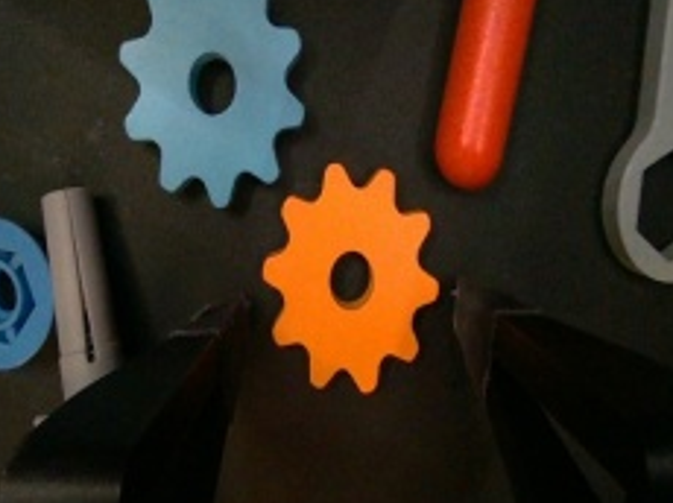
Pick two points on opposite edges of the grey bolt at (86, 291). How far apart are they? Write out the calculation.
True span ~ 1.4 cm
Edges: (54, 295), (106, 289)
Apparent span = sqrt((106 - 54)**2 + (295 - 289)**2) = 52 px
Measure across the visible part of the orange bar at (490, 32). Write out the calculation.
True span ~ 2.0 cm
Edges: (456, 25), (528, 40)
Apparent span = sqrt((528 - 456)**2 + (40 - 25)**2) = 74 px
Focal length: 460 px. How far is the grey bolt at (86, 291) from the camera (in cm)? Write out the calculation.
Distance = focal length * true span / apparent span = 460 * 1.4 / 52 = 12.4 cm
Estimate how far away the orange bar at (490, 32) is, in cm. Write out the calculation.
Distance = focal length * true span / apparent span = 460 * 2.0 / 74 = 12.4 cm
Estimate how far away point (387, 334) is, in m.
0.144
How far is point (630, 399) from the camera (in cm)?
7.9
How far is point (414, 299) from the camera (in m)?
0.143
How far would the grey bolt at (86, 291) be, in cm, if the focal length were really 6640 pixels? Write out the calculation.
Distance = focal length * true span / apparent span = 6640 * 1.4 / 52 = 178.8 cm
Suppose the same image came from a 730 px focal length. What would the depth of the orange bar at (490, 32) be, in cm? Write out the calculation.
Distance = focal length * true span / apparent span = 730 * 2.0 / 74 = 19.7 cm
